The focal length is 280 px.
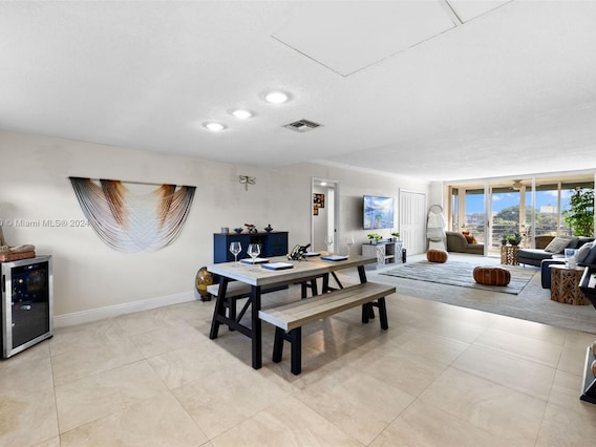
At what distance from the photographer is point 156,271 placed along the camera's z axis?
3.93m

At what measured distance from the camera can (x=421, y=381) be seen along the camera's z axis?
2.19 meters

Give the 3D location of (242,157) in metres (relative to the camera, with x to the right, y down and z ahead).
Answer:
(-0.84, -0.99, 4.29)

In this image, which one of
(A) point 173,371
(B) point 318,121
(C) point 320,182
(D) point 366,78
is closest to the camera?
(D) point 366,78

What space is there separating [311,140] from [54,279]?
3.37 m

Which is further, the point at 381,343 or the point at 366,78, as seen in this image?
the point at 381,343

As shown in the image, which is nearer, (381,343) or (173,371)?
(173,371)

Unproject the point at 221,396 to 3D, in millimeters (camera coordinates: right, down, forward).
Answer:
(-537, 1218, 1991)

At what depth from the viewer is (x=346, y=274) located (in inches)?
245

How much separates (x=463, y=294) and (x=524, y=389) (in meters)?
2.68

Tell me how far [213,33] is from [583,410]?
3.15m

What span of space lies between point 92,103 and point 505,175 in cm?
947

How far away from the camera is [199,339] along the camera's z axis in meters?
2.91

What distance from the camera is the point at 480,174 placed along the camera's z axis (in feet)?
25.8

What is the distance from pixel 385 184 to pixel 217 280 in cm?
547

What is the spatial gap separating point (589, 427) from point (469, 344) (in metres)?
1.10

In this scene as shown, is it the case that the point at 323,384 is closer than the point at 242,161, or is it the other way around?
the point at 323,384

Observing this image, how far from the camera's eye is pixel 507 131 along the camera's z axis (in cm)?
386

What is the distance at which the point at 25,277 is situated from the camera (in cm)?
269

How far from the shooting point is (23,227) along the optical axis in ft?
9.82

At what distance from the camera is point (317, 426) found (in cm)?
171

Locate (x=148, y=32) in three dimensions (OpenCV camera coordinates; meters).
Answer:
(-0.74, -0.94, 1.38)

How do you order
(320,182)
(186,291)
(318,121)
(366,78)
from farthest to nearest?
(320,182) → (186,291) → (318,121) → (366,78)
